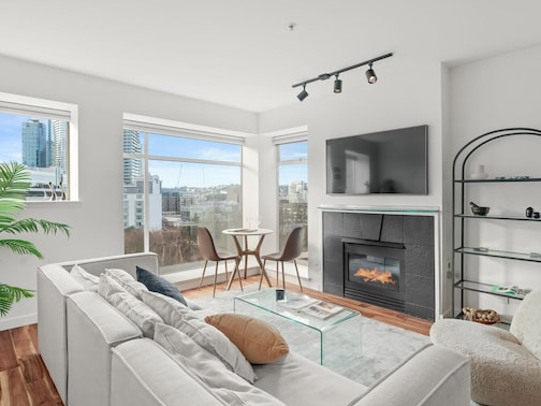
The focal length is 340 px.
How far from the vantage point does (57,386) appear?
2.05m

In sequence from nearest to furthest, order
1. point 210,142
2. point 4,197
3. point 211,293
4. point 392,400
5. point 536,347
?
point 392,400, point 536,347, point 4,197, point 211,293, point 210,142

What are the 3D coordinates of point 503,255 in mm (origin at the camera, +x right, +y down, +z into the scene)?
(2155, 483, 3172)

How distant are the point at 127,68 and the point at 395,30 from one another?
2.56 metres

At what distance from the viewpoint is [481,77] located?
3.37 metres

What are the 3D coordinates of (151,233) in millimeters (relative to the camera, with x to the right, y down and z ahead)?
(-1627, 422, 4634)

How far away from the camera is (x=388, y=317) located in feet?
11.5

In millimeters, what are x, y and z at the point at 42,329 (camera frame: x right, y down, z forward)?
(-1617, 895, 2370)

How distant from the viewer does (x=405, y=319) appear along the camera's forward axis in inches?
136

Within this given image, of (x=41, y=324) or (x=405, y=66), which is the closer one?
(x=41, y=324)

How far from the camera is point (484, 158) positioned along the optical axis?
11.0 feet

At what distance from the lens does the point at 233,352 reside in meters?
1.41

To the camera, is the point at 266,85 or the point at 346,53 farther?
the point at 266,85

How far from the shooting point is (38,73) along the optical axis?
10.9 ft

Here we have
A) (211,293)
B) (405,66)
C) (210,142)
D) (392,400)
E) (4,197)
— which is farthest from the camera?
(210,142)

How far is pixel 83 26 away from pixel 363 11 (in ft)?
6.89

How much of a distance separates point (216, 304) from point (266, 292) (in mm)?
1118

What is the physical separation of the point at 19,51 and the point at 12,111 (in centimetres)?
74

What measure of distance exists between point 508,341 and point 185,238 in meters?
3.99

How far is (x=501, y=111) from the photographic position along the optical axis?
3.25 m

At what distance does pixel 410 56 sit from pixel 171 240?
3.71m

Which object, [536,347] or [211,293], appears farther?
[211,293]

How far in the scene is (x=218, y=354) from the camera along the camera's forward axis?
1337mm
